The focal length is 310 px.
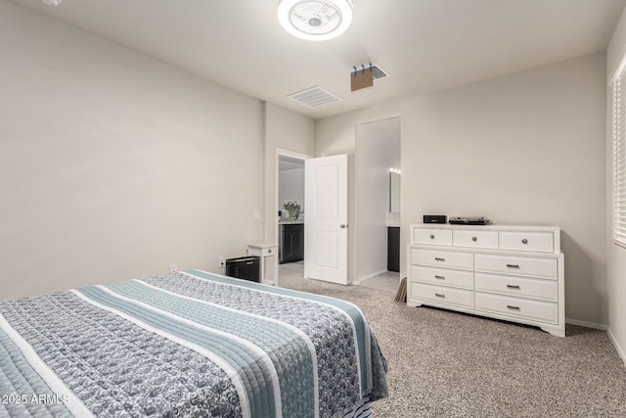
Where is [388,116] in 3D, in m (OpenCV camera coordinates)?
(1.07, -1.30, 4.31)

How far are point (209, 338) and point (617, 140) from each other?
11.1ft

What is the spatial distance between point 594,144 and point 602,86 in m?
0.55

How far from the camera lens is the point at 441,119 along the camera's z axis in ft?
12.7

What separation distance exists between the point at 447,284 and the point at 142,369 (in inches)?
123

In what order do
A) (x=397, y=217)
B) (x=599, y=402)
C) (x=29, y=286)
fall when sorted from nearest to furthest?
(x=599, y=402) → (x=29, y=286) → (x=397, y=217)

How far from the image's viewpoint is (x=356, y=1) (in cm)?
224

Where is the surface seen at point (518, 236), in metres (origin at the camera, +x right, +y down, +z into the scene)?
(1.99, 0.26, 2.95)

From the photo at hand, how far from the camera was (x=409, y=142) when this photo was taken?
13.5 ft

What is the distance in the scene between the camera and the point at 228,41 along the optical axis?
2.77m

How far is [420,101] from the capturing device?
4.04 meters

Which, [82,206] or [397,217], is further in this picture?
[397,217]

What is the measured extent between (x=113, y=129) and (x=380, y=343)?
3.04m

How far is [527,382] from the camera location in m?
1.96

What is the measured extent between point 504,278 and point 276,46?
3110mm

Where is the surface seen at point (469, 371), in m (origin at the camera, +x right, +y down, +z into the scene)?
(1.07, 1.11, 2.09)

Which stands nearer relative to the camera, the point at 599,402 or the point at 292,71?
the point at 599,402

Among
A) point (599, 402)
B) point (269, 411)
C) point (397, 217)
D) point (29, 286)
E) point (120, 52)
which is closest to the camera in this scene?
point (269, 411)

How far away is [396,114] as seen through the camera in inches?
167

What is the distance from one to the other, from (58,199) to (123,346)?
83.9 inches

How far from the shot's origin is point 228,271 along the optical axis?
3.64m

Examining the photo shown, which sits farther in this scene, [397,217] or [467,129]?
[397,217]

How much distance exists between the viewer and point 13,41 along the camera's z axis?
2.31 meters
